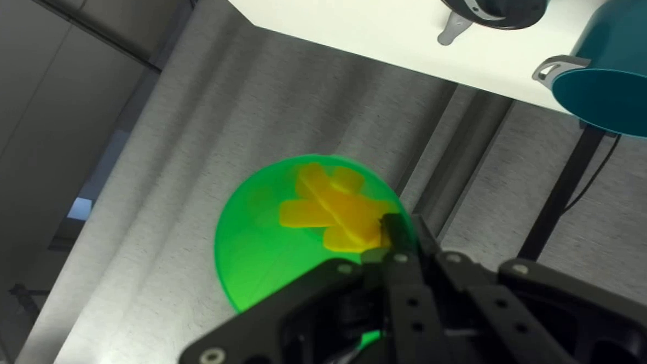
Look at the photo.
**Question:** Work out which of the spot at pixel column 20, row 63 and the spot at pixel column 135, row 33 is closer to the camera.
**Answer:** spot at pixel column 20, row 63

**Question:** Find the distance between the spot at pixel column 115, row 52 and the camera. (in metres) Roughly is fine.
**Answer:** 2.4

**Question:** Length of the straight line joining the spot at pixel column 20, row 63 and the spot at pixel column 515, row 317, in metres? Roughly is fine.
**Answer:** 2.7

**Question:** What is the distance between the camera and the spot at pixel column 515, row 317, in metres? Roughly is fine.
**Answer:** 0.1

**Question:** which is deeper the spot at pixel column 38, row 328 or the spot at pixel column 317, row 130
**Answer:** spot at pixel column 38, row 328

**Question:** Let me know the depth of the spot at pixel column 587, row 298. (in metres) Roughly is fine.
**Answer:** 0.1

